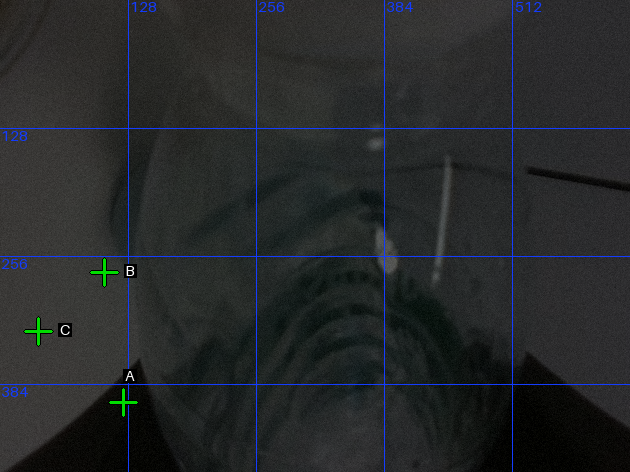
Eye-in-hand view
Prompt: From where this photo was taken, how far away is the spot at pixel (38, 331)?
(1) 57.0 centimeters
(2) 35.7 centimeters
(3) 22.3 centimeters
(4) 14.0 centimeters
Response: (3) 22.3 centimeters

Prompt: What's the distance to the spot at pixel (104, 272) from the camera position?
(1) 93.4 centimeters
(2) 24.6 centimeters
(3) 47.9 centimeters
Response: (2) 24.6 centimeters

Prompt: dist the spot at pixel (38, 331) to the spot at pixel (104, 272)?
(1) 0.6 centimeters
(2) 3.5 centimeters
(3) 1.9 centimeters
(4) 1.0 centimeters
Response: (2) 3.5 centimeters

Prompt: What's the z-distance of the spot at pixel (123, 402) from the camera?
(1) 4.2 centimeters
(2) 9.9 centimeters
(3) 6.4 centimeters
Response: (2) 9.9 centimeters

